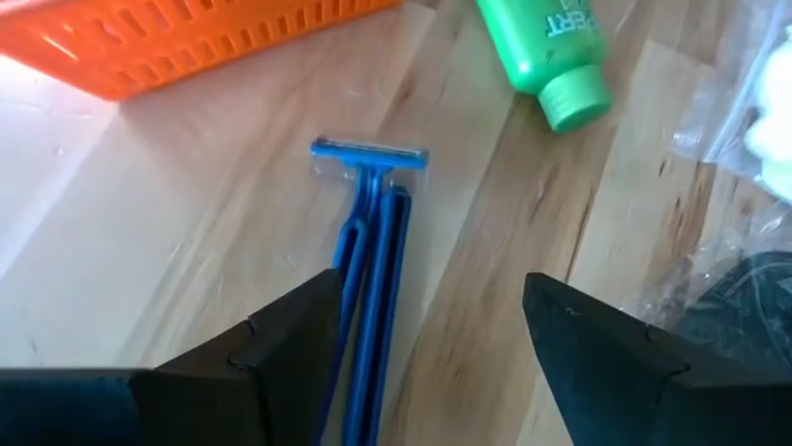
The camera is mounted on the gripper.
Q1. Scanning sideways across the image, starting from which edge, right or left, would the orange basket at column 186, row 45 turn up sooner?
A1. left

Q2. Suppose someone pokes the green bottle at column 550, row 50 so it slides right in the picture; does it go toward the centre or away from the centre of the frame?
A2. away from the centre

